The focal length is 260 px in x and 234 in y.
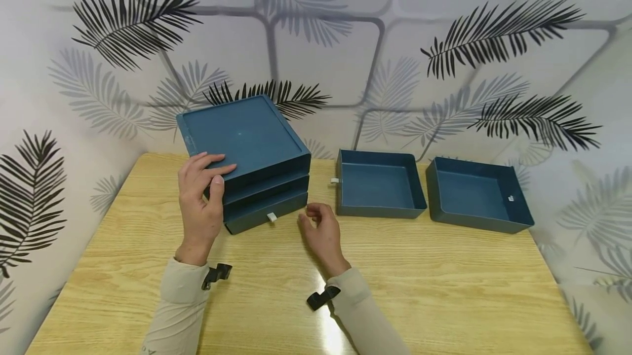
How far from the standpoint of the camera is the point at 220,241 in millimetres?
550

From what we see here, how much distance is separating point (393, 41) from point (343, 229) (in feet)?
1.404

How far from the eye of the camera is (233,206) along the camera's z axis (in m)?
0.513

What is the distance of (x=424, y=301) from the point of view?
510 millimetres

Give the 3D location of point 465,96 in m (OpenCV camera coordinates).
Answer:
(0.316, -0.191, 0.536)

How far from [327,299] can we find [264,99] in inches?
17.68

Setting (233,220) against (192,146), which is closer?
(192,146)

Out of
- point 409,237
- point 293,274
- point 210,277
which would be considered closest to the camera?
point 210,277

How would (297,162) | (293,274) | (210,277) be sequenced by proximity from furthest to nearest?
1. (293,274)
2. (297,162)
3. (210,277)

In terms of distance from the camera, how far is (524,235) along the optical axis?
0.602 meters

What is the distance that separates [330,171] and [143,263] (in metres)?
0.484

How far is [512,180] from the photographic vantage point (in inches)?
24.98

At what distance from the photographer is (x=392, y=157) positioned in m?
0.707

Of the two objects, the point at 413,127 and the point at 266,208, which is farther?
the point at 413,127

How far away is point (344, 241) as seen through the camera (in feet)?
1.869

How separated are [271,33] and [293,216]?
1.354 feet

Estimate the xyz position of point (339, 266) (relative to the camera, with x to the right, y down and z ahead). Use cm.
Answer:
(4.5, 18.5, 47.9)

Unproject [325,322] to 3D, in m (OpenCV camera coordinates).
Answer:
(0.019, 0.300, 0.478)

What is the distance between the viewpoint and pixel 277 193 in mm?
534

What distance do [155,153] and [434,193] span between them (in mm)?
766

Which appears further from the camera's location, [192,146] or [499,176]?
[499,176]

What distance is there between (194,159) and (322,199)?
13.10 inches

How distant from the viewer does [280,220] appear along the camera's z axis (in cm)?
59.8
